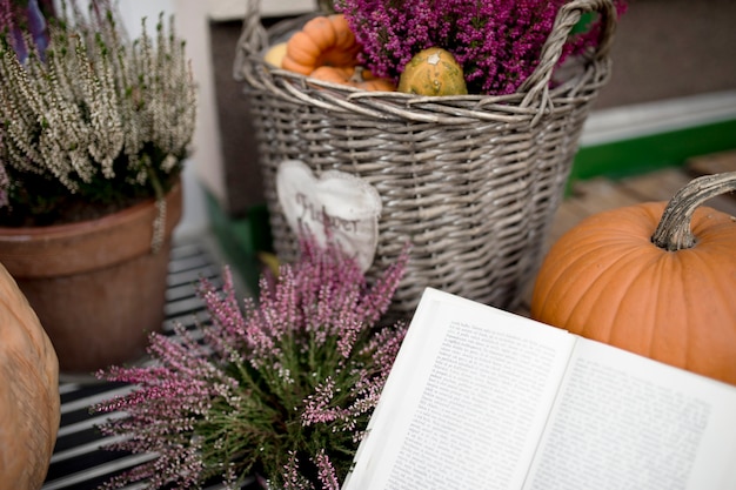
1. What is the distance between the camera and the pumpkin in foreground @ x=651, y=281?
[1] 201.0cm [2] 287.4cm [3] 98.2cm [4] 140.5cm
[3]
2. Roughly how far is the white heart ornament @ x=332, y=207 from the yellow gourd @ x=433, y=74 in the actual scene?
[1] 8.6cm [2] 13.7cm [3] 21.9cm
[3]
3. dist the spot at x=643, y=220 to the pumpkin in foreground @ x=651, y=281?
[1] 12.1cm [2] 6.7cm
[1]
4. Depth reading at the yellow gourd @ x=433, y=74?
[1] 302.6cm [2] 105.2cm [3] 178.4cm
[2]
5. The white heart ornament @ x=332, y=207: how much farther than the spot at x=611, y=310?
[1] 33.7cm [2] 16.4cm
[2]
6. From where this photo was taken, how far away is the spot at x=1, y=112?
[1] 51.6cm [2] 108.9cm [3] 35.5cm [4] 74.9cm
[2]
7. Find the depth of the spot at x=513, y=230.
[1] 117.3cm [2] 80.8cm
[1]
